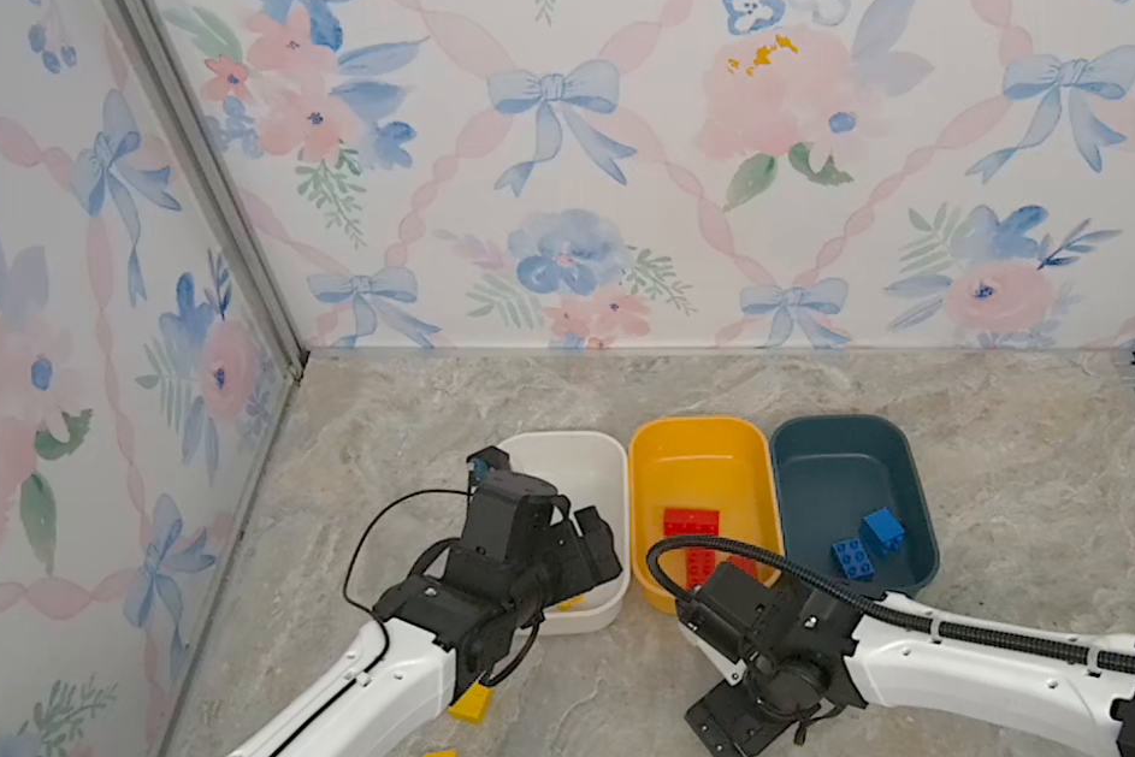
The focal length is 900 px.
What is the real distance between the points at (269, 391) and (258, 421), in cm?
5.4
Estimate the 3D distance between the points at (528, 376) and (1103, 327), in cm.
79.2
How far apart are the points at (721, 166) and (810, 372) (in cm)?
30.8
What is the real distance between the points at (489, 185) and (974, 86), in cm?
55.8
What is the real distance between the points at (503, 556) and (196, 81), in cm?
67.9
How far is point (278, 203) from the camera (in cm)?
108.6
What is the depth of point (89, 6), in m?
0.854
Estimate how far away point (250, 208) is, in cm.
108.7
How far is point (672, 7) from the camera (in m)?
0.916
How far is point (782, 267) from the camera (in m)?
1.163
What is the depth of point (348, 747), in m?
0.495
